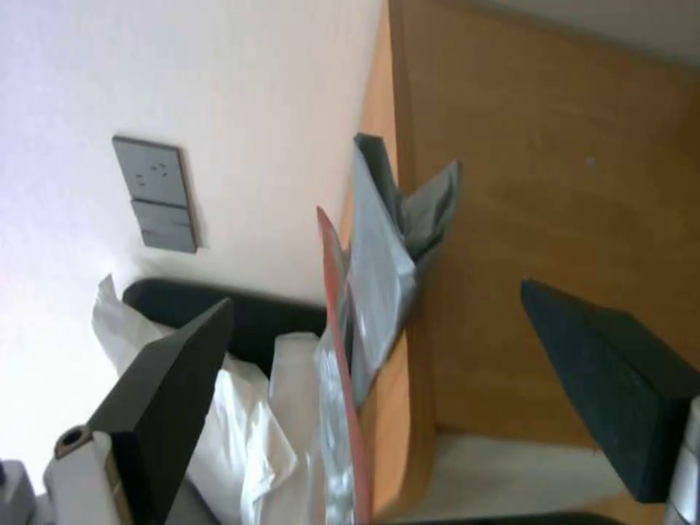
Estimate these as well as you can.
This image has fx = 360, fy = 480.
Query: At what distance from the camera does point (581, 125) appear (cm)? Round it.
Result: About 29 cm.
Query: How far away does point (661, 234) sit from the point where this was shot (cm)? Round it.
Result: Its depth is about 25 cm.
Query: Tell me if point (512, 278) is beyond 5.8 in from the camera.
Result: Yes
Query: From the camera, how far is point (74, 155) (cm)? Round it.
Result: 51 cm.
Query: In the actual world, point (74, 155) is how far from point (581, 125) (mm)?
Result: 629 mm
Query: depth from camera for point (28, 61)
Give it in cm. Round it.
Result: It's about 42 cm away.
